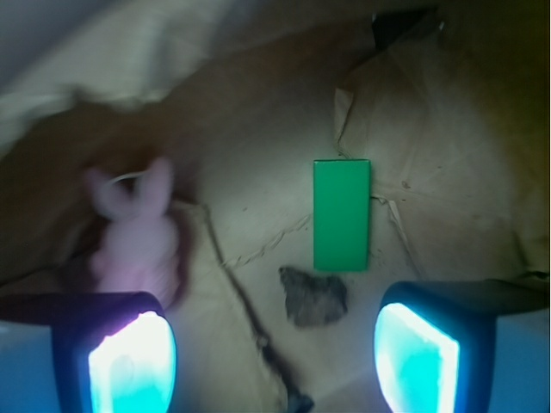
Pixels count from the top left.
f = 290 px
<question>Let's figure out how wide the green block is. Answer in inches. Return JSON.</question>
<answer>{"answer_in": 1.2}</answer>
<question>Roughly how long would you say the green block is (inches)? Return JSON.</question>
<answer>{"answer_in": 2.4}</answer>
<question>How far does the green block lie from the point of view of this shot (inches)? Return JSON.</question>
<answer>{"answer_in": 6.0}</answer>
